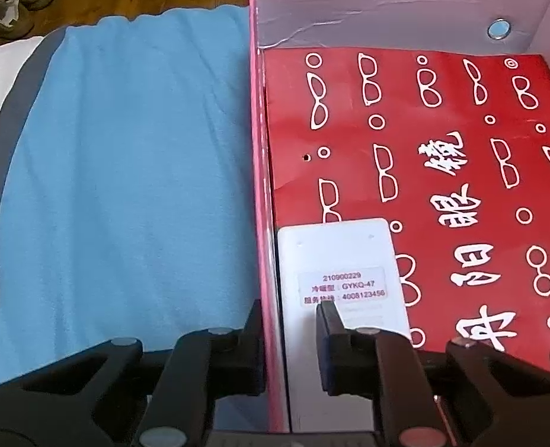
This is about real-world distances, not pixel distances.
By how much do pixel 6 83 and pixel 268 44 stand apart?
223 mm

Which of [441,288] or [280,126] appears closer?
[441,288]

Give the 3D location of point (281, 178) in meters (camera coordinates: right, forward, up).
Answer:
(0.004, 0.233, 0.024)

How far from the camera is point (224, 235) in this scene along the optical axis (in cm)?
24.0

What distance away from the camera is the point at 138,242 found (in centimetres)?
24.0

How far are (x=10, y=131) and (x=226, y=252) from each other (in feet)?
0.629

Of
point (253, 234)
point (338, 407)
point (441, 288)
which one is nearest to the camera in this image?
point (338, 407)

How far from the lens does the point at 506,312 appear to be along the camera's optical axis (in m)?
0.194

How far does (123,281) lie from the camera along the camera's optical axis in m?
0.231

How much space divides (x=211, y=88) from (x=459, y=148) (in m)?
0.165

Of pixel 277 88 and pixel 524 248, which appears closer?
pixel 524 248

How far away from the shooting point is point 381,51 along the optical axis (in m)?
0.262

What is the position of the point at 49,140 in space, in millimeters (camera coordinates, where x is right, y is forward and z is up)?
(-156, 275, 56)

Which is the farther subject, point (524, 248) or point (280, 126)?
point (280, 126)

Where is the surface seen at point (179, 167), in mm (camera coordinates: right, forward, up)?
(-57, 261, 33)

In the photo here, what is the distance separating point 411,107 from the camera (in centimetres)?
24.6

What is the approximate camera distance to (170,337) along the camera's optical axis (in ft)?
0.712

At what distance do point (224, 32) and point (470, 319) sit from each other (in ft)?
0.856

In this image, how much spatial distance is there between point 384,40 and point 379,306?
0.175 m

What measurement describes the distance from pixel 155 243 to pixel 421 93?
0.585 feet

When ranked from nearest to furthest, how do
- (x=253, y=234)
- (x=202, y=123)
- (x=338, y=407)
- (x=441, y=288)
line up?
(x=338, y=407), (x=441, y=288), (x=253, y=234), (x=202, y=123)

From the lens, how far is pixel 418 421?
0.064 meters

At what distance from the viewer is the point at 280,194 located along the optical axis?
229 mm
